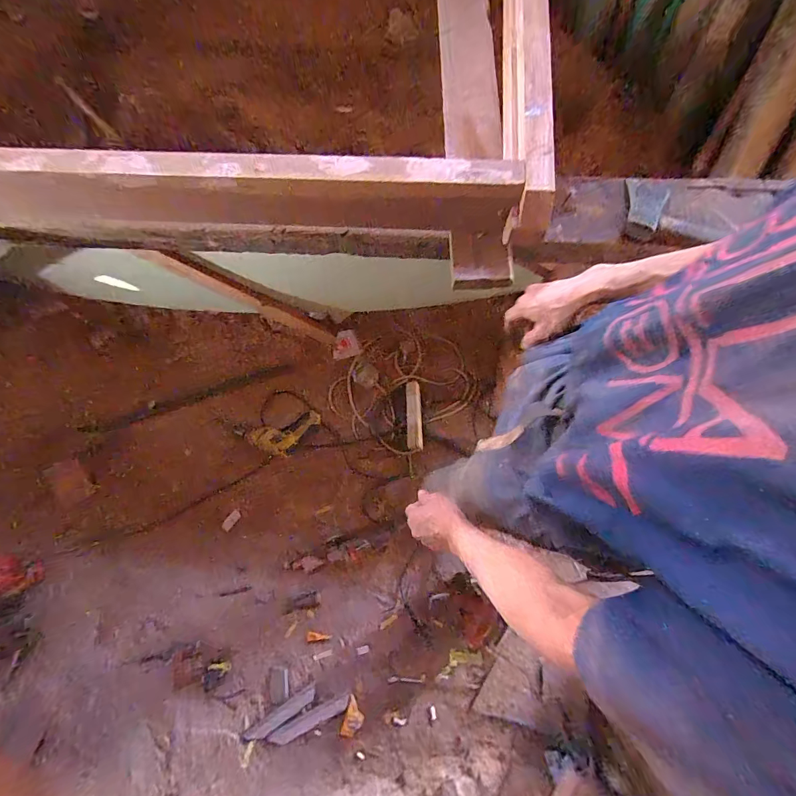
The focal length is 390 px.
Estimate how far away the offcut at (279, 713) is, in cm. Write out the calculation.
Endpoints: (244, 741), (315, 689)
Physical size ≈ 27.4 cm
Size in pixels = √((315 − 244)² + (741 − 689)²) = 88 px
Distance from the camera = focal length × physical size / size in pixels = 390 × 27.4 / 88 = 121.4 cm
